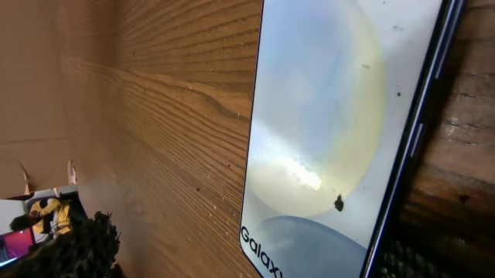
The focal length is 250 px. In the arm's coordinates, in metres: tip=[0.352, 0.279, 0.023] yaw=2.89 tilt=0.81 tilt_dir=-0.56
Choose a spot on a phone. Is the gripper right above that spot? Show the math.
Phone: at (353, 52)
Where the gripper would land: (289, 205)
Error right in the picture ≈ 0.024 m
Error up in the picture ≈ 0.064 m
Picture right, in the arm's axes = (cos(yaw), sin(yaw)) = (cos(2.89), sin(2.89)) = (-0.969, 0.249)
Picture up, in the arm's axes = (-sin(yaw), cos(yaw)) = (-0.249, -0.969)
Move = error right × picture right + error up × picture up = 0.024 × (-0.969, 0.249) + 0.064 × (-0.249, -0.969) = (-0.039, -0.056) m
Goal = tip + move = (0.352, 0.279) + (-0.039, -0.056) = (0.313, 0.223) m
Length of the move = √((-0.039)² + (-0.056)²) = 0.068 m
Lined up (within 0.02 m)? 0.068 ≥ 0.02, so no
